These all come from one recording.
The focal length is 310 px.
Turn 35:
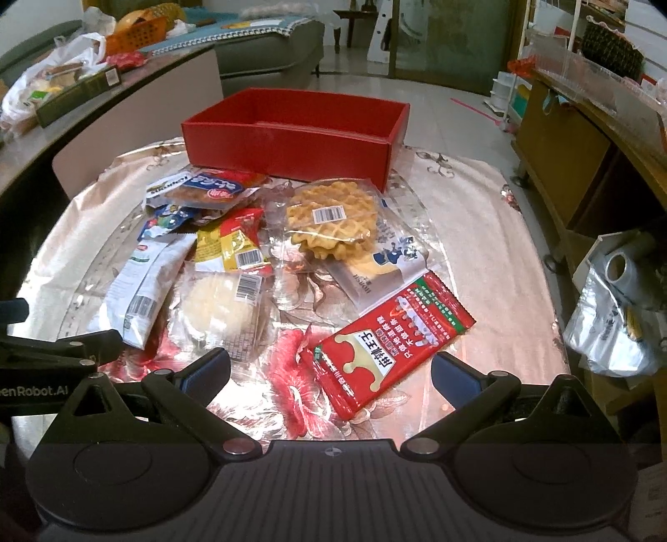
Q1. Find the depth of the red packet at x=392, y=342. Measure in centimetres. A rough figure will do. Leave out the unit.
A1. 23

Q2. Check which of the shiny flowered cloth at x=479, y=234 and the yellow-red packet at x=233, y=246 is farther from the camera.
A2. shiny flowered cloth

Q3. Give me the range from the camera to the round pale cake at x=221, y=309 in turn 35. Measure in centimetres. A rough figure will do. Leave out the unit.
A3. 21

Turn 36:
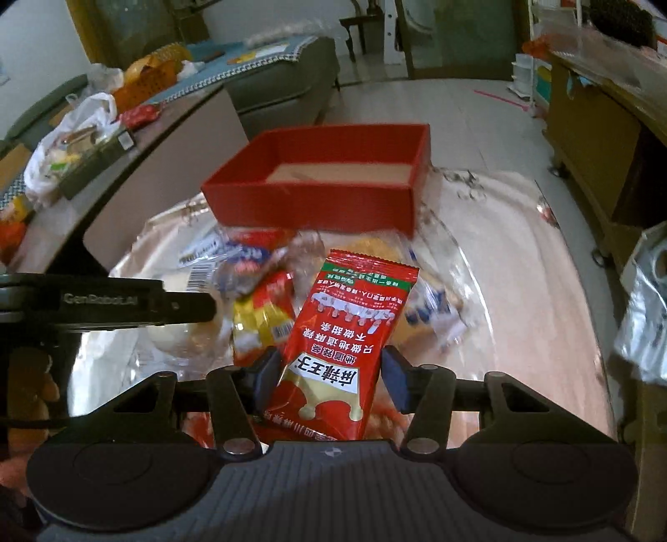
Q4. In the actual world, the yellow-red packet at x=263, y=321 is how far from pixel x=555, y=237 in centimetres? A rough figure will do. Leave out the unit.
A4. 34

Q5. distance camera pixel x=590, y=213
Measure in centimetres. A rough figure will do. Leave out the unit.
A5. 62

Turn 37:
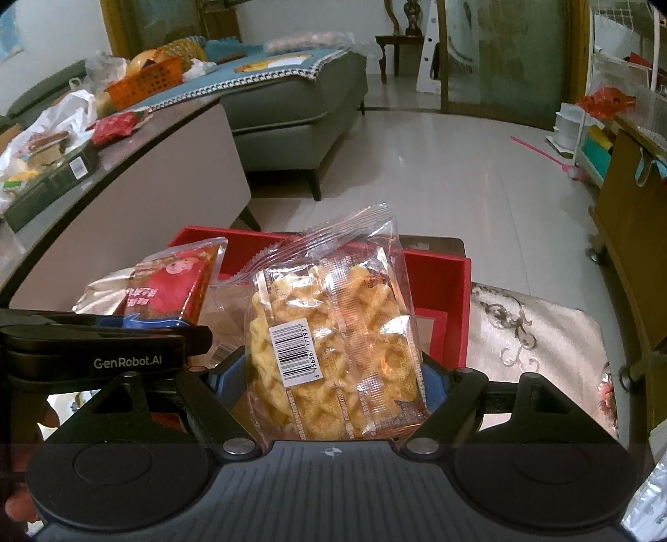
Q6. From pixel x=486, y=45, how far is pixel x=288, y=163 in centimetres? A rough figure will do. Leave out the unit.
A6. 130

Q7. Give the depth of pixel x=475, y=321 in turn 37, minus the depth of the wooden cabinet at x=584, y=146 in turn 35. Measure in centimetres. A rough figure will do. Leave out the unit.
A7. -17

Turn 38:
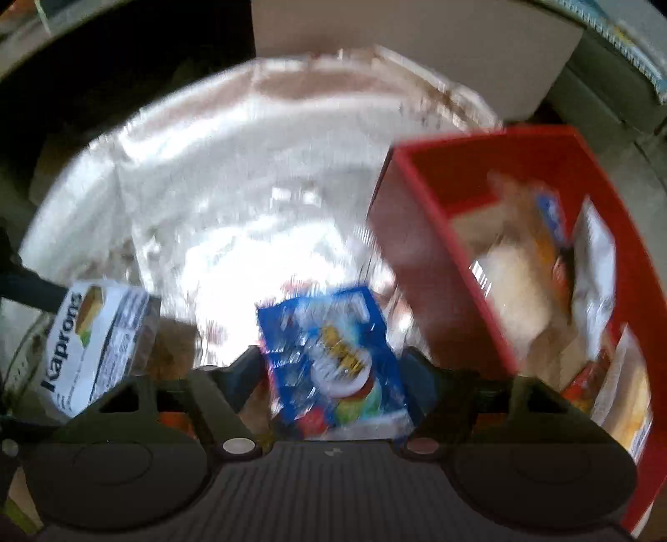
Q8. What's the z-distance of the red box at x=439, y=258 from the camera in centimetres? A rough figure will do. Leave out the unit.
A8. 14

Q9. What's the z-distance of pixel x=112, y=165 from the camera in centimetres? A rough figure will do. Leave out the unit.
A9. 19

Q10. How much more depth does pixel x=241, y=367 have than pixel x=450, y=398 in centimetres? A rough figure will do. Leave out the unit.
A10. 4

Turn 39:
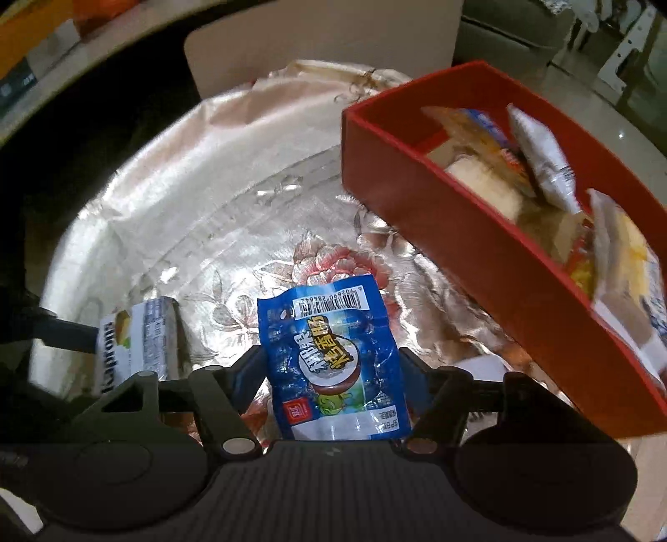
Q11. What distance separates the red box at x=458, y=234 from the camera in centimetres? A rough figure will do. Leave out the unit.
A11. 16

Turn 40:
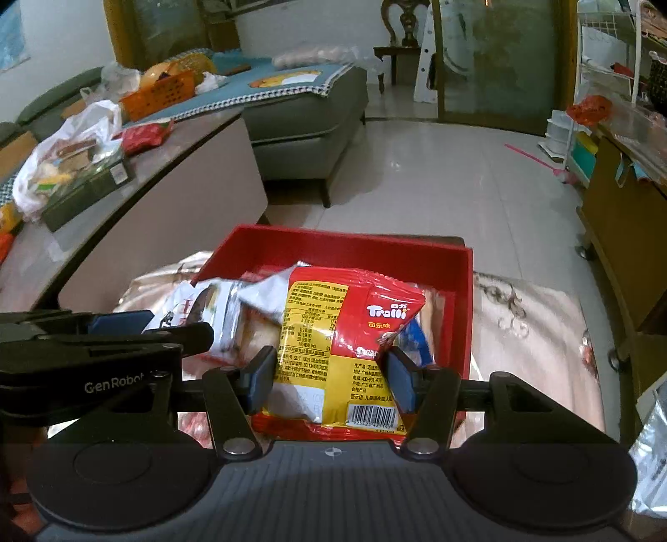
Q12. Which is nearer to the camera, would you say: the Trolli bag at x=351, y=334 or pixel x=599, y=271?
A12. Trolli bag at x=351, y=334

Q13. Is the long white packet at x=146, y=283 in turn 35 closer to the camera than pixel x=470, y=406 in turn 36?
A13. No.

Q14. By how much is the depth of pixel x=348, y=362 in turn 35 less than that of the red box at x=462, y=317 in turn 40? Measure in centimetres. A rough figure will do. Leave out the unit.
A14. 4

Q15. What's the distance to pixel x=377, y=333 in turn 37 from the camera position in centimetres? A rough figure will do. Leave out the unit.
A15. 12

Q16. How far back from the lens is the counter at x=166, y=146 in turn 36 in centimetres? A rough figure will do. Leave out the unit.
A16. 52

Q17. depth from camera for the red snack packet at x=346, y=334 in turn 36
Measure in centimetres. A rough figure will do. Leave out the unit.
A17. 13

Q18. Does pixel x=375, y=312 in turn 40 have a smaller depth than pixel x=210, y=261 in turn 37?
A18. Yes.

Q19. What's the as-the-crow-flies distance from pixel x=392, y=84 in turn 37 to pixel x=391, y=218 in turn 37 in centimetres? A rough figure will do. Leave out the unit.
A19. 237

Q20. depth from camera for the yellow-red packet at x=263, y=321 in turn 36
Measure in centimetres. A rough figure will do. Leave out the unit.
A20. 29

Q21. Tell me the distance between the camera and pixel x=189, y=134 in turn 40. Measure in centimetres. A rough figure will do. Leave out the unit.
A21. 56

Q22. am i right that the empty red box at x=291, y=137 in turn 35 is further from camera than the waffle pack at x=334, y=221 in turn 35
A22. Yes.

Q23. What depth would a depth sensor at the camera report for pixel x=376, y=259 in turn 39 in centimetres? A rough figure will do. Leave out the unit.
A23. 20

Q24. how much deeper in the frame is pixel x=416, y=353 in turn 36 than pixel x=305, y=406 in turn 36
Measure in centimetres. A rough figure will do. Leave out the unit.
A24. 12

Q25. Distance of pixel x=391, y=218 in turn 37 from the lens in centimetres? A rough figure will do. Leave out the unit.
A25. 14

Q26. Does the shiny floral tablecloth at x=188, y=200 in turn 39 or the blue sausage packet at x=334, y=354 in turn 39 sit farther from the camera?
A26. shiny floral tablecloth

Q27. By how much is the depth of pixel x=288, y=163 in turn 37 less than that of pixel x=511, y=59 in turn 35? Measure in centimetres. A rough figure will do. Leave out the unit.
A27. 41

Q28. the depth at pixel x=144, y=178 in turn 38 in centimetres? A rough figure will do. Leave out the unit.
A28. 20

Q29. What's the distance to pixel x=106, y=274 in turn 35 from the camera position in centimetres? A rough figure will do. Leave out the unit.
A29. 28

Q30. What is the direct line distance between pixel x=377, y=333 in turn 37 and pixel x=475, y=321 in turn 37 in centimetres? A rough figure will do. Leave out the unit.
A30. 19

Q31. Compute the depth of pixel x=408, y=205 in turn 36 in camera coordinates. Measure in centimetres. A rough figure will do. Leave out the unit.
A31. 30

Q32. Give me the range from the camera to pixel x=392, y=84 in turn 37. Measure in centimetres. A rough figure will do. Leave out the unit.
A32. 196

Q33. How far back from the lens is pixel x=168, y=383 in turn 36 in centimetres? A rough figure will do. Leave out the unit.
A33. 8

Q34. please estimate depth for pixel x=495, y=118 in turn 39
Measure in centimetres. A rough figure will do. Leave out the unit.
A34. 25

